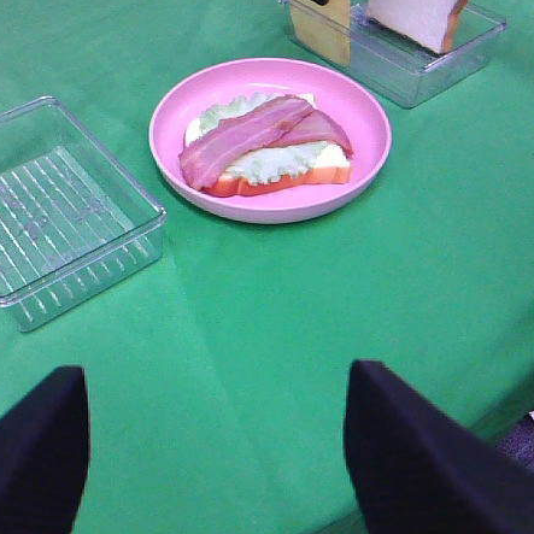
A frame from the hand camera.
Q: Hey, is the sandwich at (254, 145) within 8 inches of your fingertips right now? True or false?
A: false
Q: Is the bacon at (286, 121) less than 20 inches from where the fingers end? True or false?
A: true
